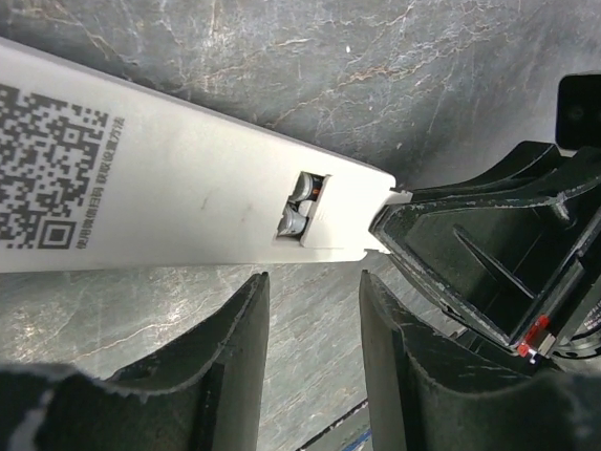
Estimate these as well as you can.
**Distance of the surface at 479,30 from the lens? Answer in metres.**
It's 0.194 m away.

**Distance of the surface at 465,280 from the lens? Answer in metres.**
It's 0.189 m away.

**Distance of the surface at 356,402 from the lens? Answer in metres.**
It's 0.345 m away.

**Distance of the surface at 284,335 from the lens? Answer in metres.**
It's 0.208 m away.

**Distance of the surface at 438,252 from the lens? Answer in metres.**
It's 0.181 m away.

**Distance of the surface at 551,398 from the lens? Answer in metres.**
It's 0.034 m away.

